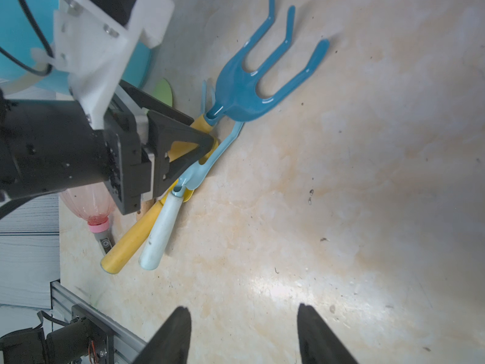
Along the gripper's forward direction, how far do the fingertips have left to the bottle at column 89, row 200?
(a) 31 centimetres
(b) 21 centimetres
(c) 72 centimetres
(d) 47 centimetres
(b)
Would lining up on the bottle at column 89, row 200 mean heading right?
(a) No
(b) Yes
(a)
